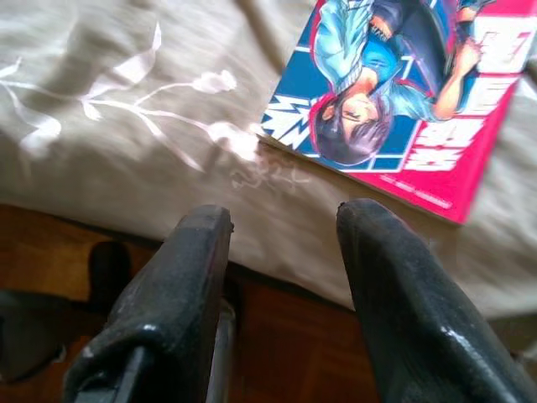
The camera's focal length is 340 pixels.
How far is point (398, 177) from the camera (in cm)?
22.2
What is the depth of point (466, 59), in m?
0.231
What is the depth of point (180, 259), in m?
0.065
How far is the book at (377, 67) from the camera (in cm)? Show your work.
Actual span ≈ 14.8 cm
Endpoints: (299, 38), (504, 116)
Span in pixels = √((504 − 299)² + (116 − 38)²) = 219 px
Depth = focal length × actual span / span in pixels = 340 × 14.8 / 219 = 23.0 cm
